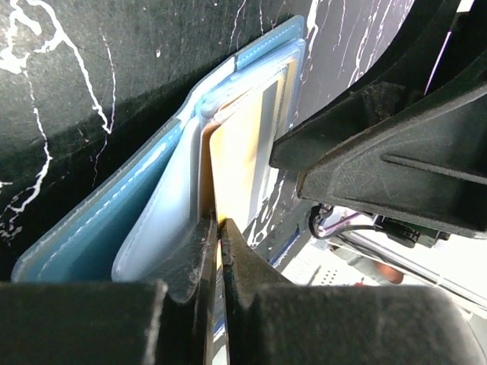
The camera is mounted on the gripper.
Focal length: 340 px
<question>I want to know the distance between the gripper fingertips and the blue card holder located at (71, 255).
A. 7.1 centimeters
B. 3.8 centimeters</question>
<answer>A</answer>
